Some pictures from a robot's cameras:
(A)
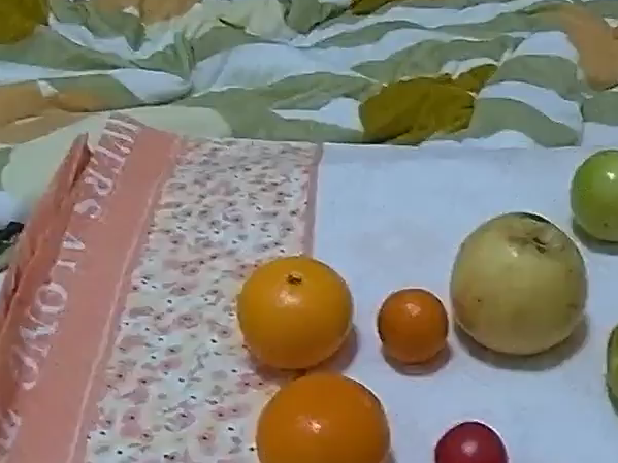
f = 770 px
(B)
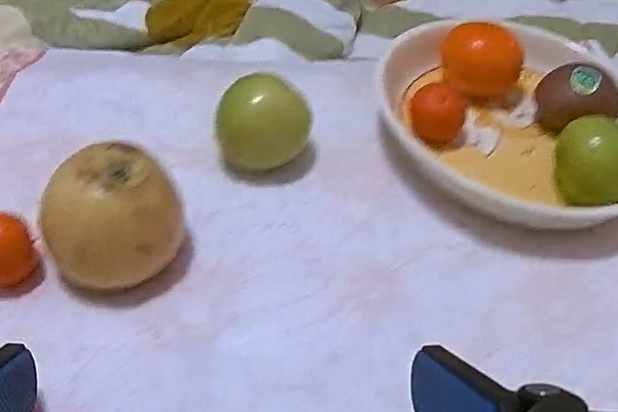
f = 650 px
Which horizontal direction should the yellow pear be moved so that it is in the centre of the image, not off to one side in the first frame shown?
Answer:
Left.
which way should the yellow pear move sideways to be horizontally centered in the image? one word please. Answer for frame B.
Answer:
Right.
